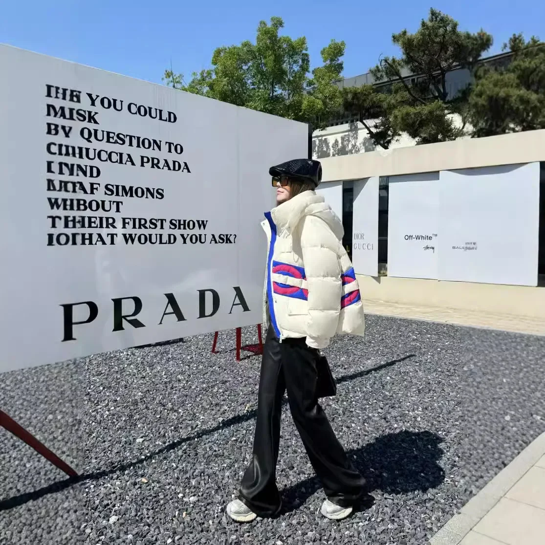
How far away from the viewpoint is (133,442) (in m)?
3.57

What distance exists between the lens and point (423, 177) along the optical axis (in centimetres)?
997

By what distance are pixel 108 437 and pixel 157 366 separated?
1.82 m

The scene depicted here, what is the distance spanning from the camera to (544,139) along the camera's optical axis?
8.37 meters

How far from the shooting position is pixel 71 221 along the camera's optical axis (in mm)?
2857

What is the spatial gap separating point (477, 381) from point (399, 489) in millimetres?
2482

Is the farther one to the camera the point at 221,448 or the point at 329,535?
the point at 221,448

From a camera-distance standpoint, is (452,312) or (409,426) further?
(452,312)

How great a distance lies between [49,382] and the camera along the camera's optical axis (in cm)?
500

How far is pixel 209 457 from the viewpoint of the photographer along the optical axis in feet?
10.9

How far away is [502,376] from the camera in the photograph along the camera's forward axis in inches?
207

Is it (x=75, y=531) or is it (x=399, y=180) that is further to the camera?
(x=399, y=180)

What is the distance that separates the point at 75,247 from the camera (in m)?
2.89

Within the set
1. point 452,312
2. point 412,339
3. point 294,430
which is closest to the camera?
point 294,430

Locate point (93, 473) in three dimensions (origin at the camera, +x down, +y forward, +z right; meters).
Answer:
(1.26, 3.13, -1.12)

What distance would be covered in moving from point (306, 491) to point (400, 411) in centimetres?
152

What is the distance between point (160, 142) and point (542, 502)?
123 inches

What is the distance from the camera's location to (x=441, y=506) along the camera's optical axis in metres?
2.77

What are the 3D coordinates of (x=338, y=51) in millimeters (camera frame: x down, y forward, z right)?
(-12373, 27922, 3715)

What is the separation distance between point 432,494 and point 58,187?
276 centimetres

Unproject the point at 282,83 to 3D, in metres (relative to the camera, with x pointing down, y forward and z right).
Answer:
(-9.76, 25.84, 0.53)

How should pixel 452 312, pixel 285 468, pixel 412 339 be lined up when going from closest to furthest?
pixel 285 468
pixel 412 339
pixel 452 312

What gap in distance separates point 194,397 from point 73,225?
2.19 meters
